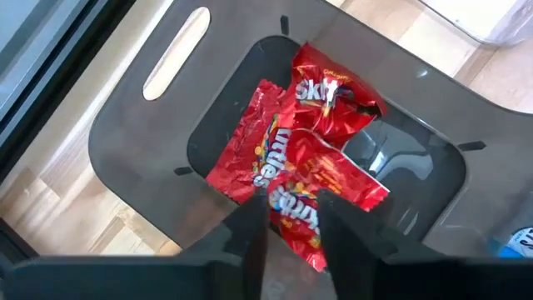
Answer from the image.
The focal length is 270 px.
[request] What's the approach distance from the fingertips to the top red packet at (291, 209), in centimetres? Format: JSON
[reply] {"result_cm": 5}
